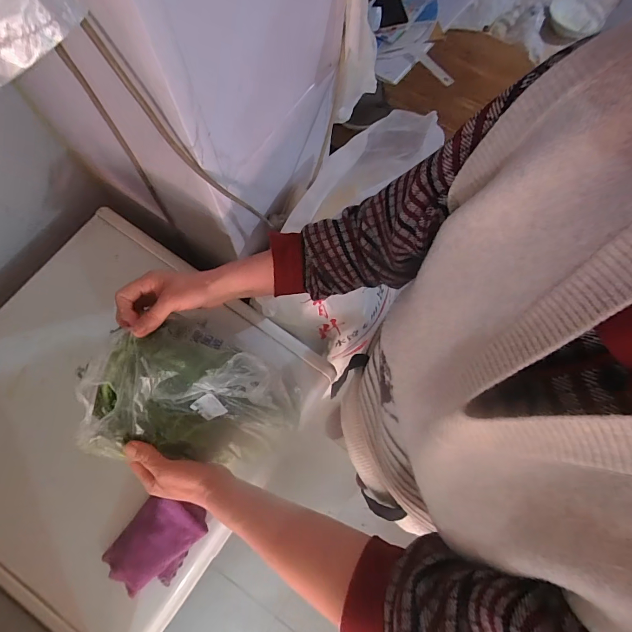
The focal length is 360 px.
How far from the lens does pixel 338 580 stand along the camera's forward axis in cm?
34.5

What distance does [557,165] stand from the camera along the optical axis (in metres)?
0.204

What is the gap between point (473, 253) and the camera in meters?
0.259

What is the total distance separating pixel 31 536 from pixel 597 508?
2.400 feet

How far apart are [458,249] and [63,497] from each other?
69.5 centimetres

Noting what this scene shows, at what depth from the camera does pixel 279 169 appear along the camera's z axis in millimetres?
619

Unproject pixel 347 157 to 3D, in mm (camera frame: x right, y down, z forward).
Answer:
(52, -260, 597)

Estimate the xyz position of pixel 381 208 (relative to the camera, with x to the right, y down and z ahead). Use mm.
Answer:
(74, -123, 414)

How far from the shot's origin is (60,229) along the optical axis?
744mm

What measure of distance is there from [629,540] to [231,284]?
424 mm

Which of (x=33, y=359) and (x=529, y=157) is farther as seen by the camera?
(x=33, y=359)

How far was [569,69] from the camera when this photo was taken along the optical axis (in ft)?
0.663

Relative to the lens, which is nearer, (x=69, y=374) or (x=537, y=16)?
(x=69, y=374)

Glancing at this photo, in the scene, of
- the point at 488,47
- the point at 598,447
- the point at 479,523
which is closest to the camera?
the point at 598,447

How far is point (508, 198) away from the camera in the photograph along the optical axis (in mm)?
226

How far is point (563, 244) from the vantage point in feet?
0.692

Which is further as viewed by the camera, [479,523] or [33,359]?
[33,359]

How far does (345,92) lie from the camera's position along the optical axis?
1.995ft

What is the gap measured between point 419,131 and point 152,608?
35.80 inches

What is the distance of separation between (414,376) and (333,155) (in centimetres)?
43.0

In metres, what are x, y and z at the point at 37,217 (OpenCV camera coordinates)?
(-0.544, -0.193, 0.708)

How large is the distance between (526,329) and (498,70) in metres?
1.239

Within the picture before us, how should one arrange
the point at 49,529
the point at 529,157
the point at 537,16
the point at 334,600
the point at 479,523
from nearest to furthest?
the point at 529,157 → the point at 479,523 → the point at 334,600 → the point at 49,529 → the point at 537,16
